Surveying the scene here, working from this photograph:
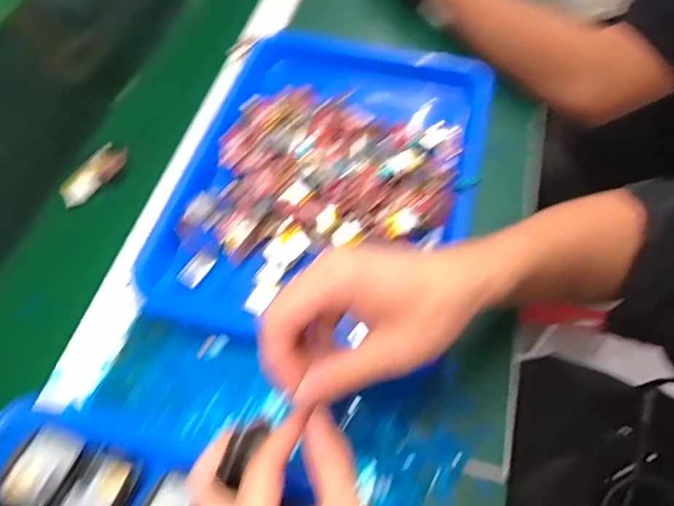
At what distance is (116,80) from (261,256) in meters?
0.905

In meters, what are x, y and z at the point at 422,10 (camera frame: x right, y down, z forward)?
(0.100, -0.285, 0.604)

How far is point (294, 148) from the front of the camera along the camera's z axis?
0.452 m

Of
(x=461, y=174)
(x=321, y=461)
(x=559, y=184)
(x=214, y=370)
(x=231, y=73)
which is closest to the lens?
(x=321, y=461)

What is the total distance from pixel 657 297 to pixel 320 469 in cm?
28.4

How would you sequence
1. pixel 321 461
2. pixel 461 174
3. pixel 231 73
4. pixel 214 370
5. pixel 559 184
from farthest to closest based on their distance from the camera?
pixel 559 184, pixel 231 73, pixel 461 174, pixel 214 370, pixel 321 461

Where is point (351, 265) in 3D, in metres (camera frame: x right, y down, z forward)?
(0.007, 0.006, 0.260)

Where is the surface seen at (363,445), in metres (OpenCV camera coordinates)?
(0.019, 0.136, 0.364)

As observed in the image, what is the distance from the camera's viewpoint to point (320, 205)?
43.0 centimetres

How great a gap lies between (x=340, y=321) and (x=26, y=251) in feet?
1.171

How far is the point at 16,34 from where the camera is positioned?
0.976m

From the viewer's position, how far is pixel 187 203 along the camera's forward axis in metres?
0.440

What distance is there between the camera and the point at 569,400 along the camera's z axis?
1.685ft

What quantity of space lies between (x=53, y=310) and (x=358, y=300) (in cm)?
35.8

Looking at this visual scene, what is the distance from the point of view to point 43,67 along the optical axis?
1.027 meters

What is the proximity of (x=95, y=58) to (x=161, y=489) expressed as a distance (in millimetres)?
1005

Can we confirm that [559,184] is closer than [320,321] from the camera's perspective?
No

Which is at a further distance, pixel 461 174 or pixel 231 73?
pixel 231 73

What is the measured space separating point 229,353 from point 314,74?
0.314m

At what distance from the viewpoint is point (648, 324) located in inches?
15.69

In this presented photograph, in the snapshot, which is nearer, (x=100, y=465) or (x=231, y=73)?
(x=100, y=465)

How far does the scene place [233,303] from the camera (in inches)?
16.04

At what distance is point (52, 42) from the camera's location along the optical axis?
3.332 feet
